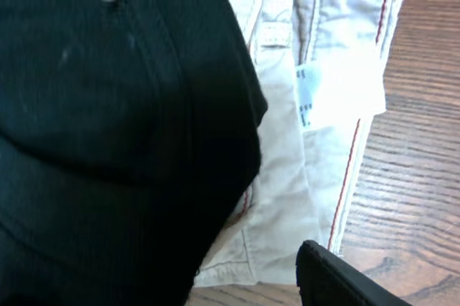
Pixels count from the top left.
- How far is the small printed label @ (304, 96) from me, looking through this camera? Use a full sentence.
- From the lens, the small printed label @ (304, 96) is about 15.0 centimeters away.
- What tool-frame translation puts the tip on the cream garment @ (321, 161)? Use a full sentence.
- For the tool tip to get to the cream garment @ (321, 161), move it 6.2 centimeters to the right, 0.2 centimeters up and 6.3 centimeters forward.
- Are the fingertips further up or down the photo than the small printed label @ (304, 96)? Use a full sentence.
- The fingertips are further down in the photo.
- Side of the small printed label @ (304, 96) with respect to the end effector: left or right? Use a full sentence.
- Compared with the jaws, the small printed label @ (304, 96) is off to the right.
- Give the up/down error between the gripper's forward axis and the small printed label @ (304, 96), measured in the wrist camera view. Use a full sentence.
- The up/down move of the end effector in its own frame that lines it up with the small printed label @ (304, 96) is 3.4 centimeters up.
